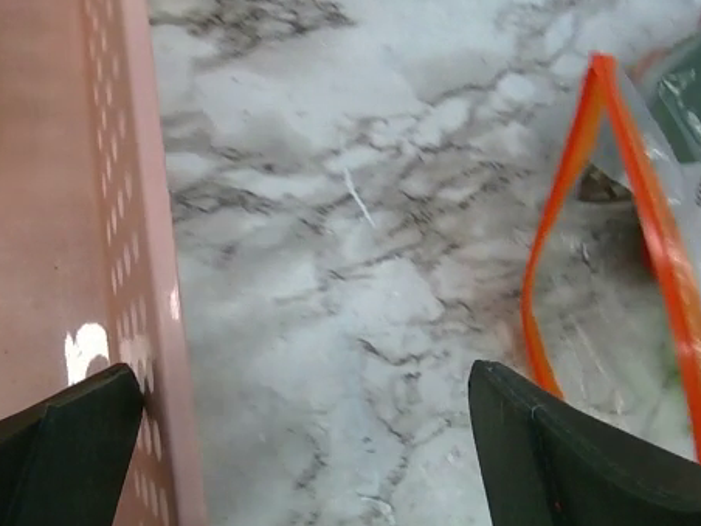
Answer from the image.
Report the depth value at pixel (x=680, y=67). Give it in cm. Leave out the unit. 25.4
Report the depth value at pixel (x=411, y=89). Give it in cm. Leave out the unit. 26.4
Report the depth value at pixel (x=228, y=13). Give it in cm. Leave out the unit. 23.7
Report the depth value at pixel (x=207, y=311). Give it in cm. Leave out the unit. 21.0
Report the depth value at pixel (x=597, y=303). Give it in cm. Leave out the unit. 28.1
Report the depth value at pixel (x=107, y=312). Give it in cm. Leave out the unit. 19.4
Would you say pixel (x=445, y=221) lies more than 49cm from where the camera is? Answer yes or no. no
